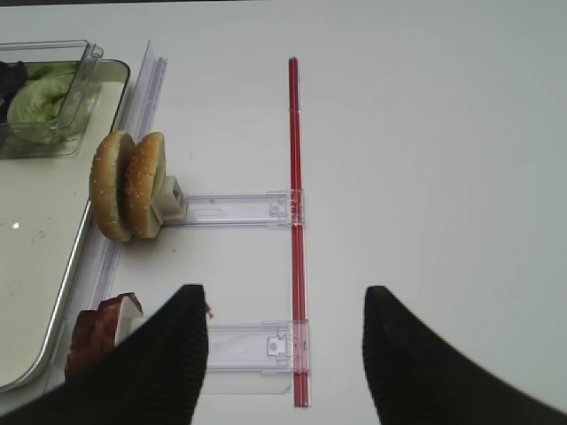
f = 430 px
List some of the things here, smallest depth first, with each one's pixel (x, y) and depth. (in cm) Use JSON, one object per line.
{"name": "red rod", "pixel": [301, 392], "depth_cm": 31.3}
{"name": "sesame burger bun", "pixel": [111, 159], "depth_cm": 32.7}
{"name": "sesame burger bun", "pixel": [145, 173], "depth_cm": 33.3}
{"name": "clear plastic rail", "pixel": [280, 346], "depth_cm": 33.3}
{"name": "beige tray", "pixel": [44, 220], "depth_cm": 40.3}
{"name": "clear plastic rail", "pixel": [268, 209], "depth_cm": 40.7}
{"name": "green lettuce", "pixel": [33, 112], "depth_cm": 44.8}
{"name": "clear plastic container", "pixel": [49, 90], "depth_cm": 46.6}

